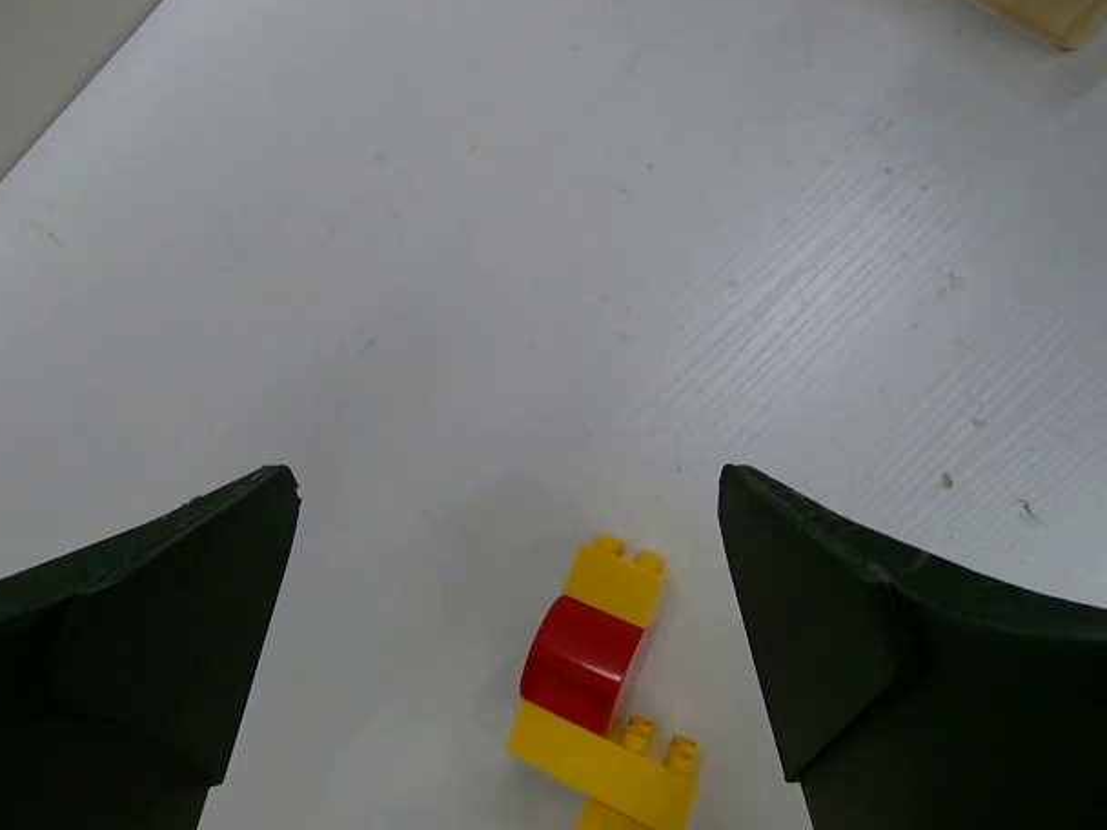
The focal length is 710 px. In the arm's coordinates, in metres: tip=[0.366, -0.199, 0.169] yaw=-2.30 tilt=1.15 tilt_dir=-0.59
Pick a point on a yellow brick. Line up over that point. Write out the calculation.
Yellow brick: at (619, 585)
Spot straight below the gripper: (628, 528)
Error right in the picture ~ 0.004 m
Error up in the picture ~ -0.022 m
Picture right, in the arm's axes = (cos(yaw), sin(yaw)) = (cos(-2.30), sin(-2.30)) = (-0.666, -0.746)
Picture up, in the arm's axes = (-sin(yaw), cos(yaw)) = (0.746, -0.666)
Move = error right * picture right + error up * picture up = 0.004 * (-0.666, -0.746) + (-0.022) * (0.746, -0.666) = (-0.019, 0.012) m
Target = tip + move = (0.366, -0.199) + (-0.019, 0.012) = (0.347, -0.187) m
Distance to move = sqrt((-0.019)**2 + 0.012**2) = 0.022 m
Lined up before moving (within 0.02 m)? 0.022 >= 0.02, so no
